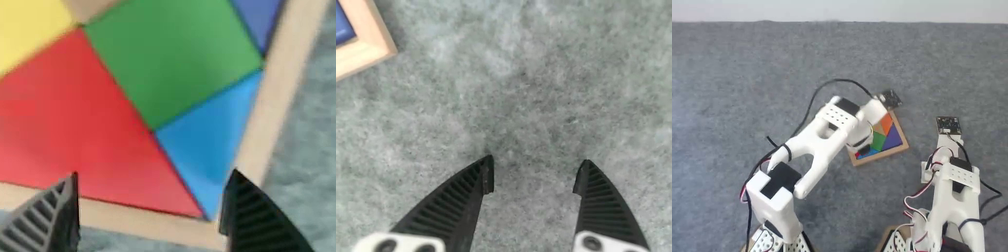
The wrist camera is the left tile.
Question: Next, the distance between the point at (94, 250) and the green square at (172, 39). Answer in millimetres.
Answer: 77 mm

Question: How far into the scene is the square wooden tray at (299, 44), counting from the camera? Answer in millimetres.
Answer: 121 mm

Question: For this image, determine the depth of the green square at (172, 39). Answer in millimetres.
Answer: 119 mm

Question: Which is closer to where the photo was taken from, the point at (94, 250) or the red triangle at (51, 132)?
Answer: the red triangle at (51, 132)

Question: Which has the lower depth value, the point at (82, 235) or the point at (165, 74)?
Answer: the point at (165, 74)

